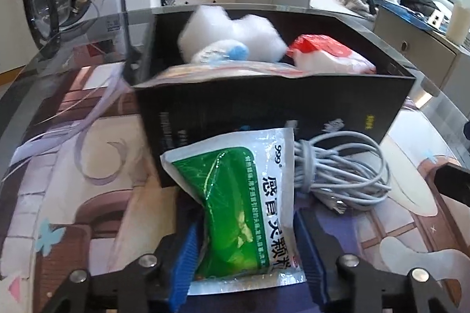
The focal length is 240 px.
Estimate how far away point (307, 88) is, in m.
0.120
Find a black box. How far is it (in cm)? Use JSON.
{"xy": [179, 115], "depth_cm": 11.0}
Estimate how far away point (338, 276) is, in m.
0.070
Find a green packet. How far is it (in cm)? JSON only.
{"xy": [239, 174], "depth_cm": 11.1}
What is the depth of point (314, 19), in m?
0.206
